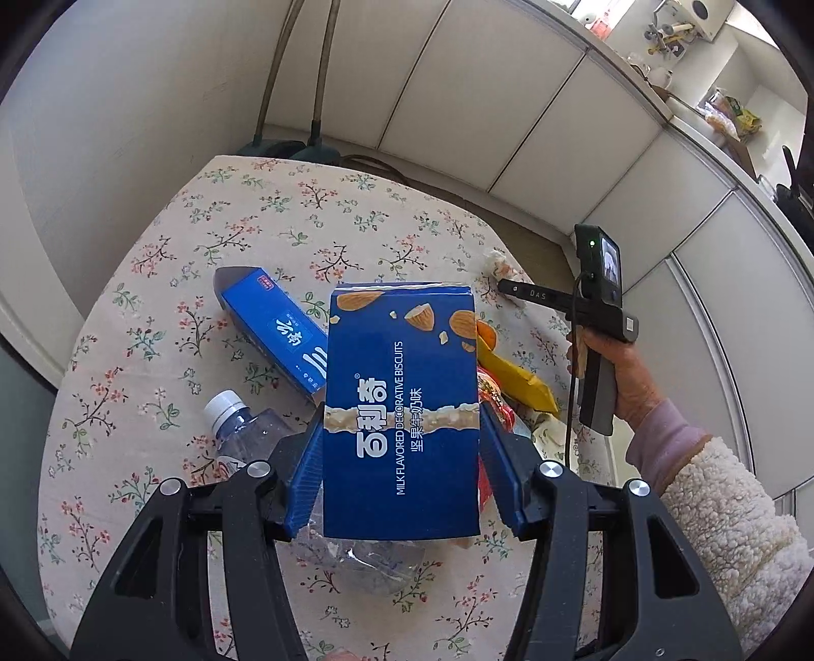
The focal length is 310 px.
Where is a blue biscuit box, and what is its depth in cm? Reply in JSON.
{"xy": [402, 407], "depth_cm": 10.2}
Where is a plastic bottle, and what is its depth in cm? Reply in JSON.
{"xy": [244, 432], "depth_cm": 16.4}
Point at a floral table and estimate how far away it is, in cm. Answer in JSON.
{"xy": [168, 285], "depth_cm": 23.2}
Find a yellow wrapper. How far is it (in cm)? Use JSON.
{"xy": [519, 382], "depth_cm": 26.7}
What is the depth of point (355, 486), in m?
0.09
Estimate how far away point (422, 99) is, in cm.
71.7
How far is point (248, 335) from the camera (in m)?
0.21
